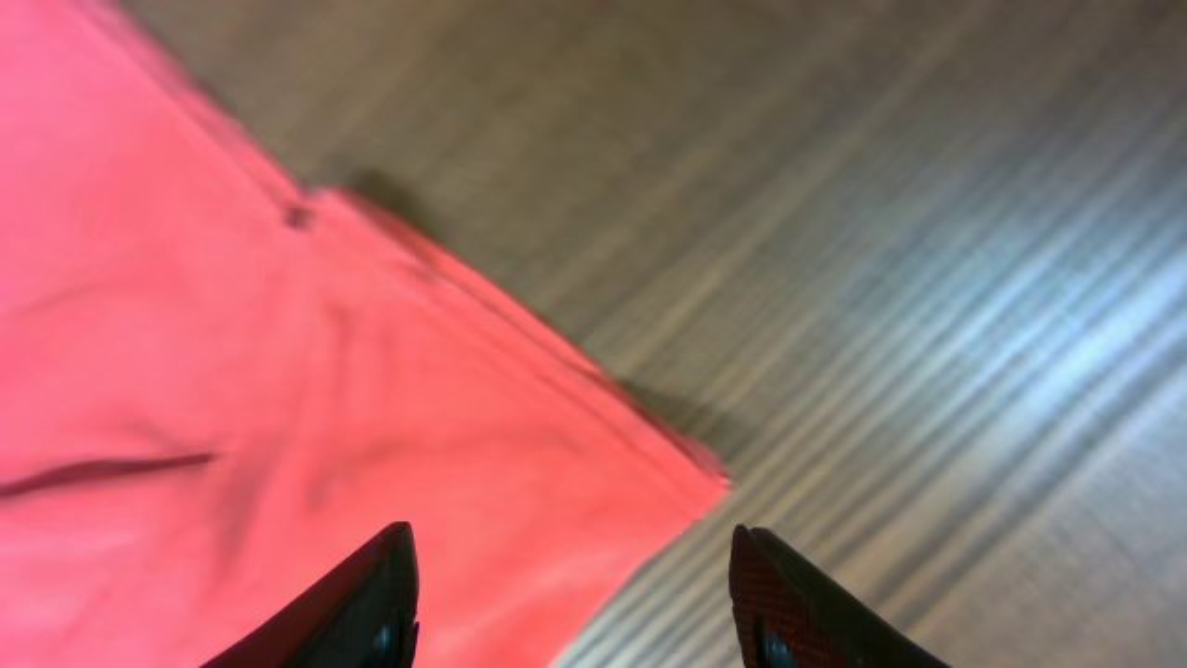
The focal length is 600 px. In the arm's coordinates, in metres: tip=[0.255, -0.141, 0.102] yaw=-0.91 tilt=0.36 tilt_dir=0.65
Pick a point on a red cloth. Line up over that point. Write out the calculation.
Red cloth: at (282, 386)
Where the gripper would land: (587, 410)
Error right in the picture ≈ -0.106 m
Error up in the picture ≈ 0.008 m
Picture right, in the arm's axes = (cos(yaw), sin(yaw)) = (cos(-0.91), sin(-0.91)) = (0.614, -0.790)
Picture up, in the arm's axes = (-sin(yaw), cos(yaw)) = (0.790, 0.614)
Move = error right · picture right + error up · picture up = -0.106 · (0.614, -0.790) + 0.008 · (0.790, 0.614) = (-0.059, 0.089) m
Goal = tip + move = (0.255, -0.141) + (-0.059, 0.089) = (0.196, -0.052) m
Length of the move = √((-0.059)² + 0.089²) = 0.107 m
Lined up already (within 0.02 m)? 0.107 ≥ 0.02, so no
